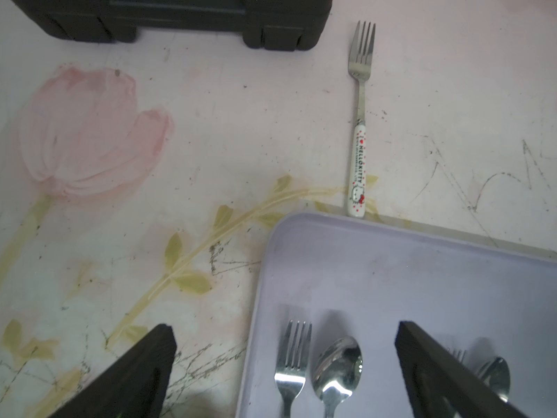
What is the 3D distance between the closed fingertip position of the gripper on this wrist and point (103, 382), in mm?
59

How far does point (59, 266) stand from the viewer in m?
0.181

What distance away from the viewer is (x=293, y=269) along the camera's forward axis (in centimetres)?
19.3

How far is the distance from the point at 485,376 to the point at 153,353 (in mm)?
242

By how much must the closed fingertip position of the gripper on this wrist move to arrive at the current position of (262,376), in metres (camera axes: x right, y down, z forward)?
(-0.015, 0.069, 0.083)

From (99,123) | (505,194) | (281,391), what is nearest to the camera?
(281,391)

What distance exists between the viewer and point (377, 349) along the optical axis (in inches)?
7.49

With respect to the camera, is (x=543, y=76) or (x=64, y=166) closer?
(x=64, y=166)

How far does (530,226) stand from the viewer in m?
0.225

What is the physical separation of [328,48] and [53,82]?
0.246 metres

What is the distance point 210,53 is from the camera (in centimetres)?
21.8

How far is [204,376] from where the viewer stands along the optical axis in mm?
179

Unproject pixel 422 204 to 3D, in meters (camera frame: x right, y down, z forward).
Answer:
(0.137, -0.004, 0.217)

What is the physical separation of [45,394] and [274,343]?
0.521 feet

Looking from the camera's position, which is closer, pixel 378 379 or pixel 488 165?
pixel 378 379

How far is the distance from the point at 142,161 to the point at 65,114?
7.2 cm

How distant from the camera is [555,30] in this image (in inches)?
10.54

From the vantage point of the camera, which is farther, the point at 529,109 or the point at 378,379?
the point at 529,109

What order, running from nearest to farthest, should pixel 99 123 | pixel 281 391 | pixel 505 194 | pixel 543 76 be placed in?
pixel 281 391
pixel 99 123
pixel 505 194
pixel 543 76

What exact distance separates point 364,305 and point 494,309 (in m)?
0.123

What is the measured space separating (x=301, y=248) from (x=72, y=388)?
186 mm

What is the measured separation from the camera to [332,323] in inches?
7.48

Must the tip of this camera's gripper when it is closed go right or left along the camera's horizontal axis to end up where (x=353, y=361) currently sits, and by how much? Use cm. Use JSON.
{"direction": "right", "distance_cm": 5.0}

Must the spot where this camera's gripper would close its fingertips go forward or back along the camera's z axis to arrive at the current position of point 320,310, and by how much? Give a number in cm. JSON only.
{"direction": "forward", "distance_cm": 9.4}

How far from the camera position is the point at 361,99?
22.2cm

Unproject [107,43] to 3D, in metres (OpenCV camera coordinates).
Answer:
(-0.150, -0.136, 0.208)

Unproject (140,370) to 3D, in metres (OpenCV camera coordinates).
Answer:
(-0.044, 0.048, 0.077)
